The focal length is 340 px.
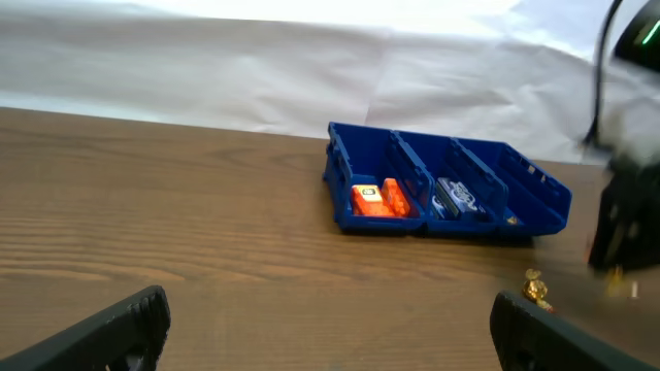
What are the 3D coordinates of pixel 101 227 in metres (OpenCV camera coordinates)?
(-0.229, 0.042, 0.343)

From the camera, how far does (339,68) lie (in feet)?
1.845

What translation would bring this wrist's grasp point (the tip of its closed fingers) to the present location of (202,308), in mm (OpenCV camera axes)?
(-103, 68, 186)

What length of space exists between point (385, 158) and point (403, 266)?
182 millimetres

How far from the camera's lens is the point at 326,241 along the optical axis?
0.385 m

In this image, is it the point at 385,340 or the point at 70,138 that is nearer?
the point at 385,340

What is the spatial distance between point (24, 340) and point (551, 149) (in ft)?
2.884

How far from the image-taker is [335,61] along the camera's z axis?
0.555m

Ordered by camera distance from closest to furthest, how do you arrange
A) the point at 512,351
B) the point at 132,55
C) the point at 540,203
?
1. the point at 512,351
2. the point at 540,203
3. the point at 132,55

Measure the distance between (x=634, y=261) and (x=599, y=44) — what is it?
0.520 metres

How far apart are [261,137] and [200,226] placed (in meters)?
0.261

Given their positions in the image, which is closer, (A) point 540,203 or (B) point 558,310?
(B) point 558,310

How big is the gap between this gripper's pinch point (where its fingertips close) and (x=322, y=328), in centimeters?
20.9

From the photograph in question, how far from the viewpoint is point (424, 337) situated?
296 mm

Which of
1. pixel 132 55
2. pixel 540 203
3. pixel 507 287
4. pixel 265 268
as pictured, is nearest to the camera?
pixel 265 268

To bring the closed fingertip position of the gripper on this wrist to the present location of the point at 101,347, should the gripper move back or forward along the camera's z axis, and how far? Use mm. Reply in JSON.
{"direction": "back", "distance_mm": 22}

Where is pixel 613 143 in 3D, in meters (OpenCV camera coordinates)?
(0.254, -0.038, 0.290)

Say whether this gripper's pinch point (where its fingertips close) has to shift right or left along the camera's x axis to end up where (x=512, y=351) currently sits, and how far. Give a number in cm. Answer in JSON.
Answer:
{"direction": "right", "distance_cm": 4.5}

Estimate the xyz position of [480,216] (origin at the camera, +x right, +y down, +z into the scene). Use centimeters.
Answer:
(19.5, 3.8, 41.6)

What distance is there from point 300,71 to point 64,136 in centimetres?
36.6

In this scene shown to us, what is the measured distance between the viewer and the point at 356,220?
0.380 metres

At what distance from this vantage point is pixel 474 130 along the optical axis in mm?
667

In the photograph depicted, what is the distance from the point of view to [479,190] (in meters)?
0.441

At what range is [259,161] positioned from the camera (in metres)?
0.519

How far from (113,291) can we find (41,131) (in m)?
0.348

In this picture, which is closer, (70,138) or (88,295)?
(88,295)

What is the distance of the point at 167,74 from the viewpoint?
1.758 feet
